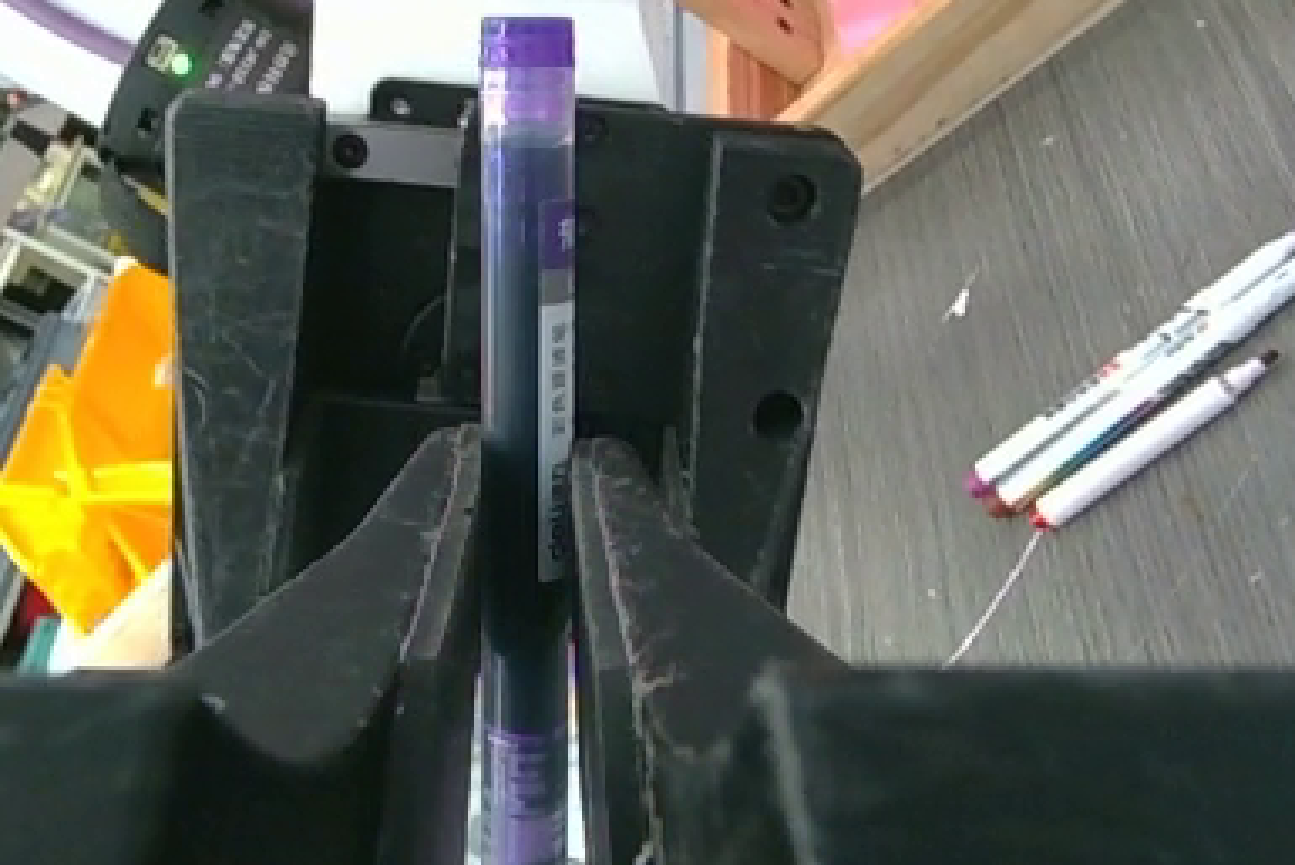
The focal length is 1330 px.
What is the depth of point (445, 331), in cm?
20.8
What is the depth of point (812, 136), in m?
0.194
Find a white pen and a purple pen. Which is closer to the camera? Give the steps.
White pen: pixel (1182, 419), depth ≈ 38.3 cm
Purple pen: pixel (523, 99), depth ≈ 12.0 cm
Depths: 12.0 < 38.3
Answer: purple pen
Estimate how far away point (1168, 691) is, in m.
0.034
